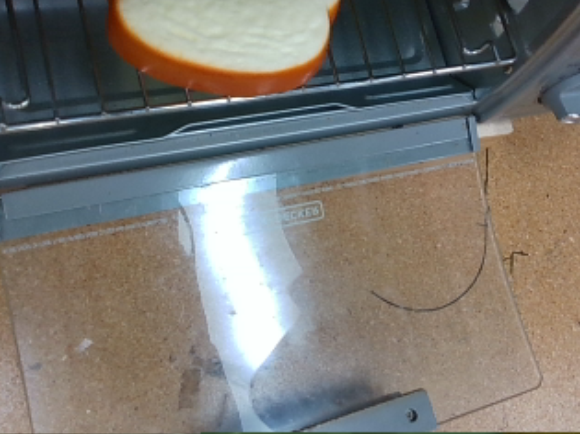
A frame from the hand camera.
### Camera-to-spot at pixel (514, 149) range? Use a full sentence.
From where the picture was taken, the spot at pixel (514, 149) is about 45.3 centimeters away.

### Checking: how far is the spot at pixel (267, 203) from my camera right now? Use a full sentence.
Relative to the camera, the spot at pixel (267, 203) sits at a depth of 34.1 centimeters.

### depth from camera for the spot at pixel (440, 319)
Use a full sentence.
In this image, the depth of the spot at pixel (440, 319) is roughly 40.1 centimeters.

### What depth would a depth sensor at the camera report for the spot at pixel (470, 15)? Use a full sentence.
From the viewpoint of this photo, the spot at pixel (470, 15) is 33.2 centimeters away.

### Distance between the spot at pixel (174, 278) and the spot at pixel (273, 399) please
Use a full sentence.
The distance separating the spot at pixel (174, 278) and the spot at pixel (273, 399) is roughly 9.9 centimeters.

### Between the spot at pixel (440, 319) and the spot at pixel (507, 118), what's the distance? Use a full sentence.
Taking depth into account, the spot at pixel (440, 319) and the spot at pixel (507, 118) are 14.5 centimeters apart.

### Not the pixel distance, the real one: how far is the spot at pixel (514, 149) from the spot at pixel (267, 203)? Use a full sentence.
The distance separating the spot at pixel (514, 149) and the spot at pixel (267, 203) is roughly 23.0 centimeters.

### Can you tell how far the spot at pixel (273, 399) is from the camera? Use a full sentence.
Seen from the camera, the spot at pixel (273, 399) lies at a depth of 35.8 centimeters.

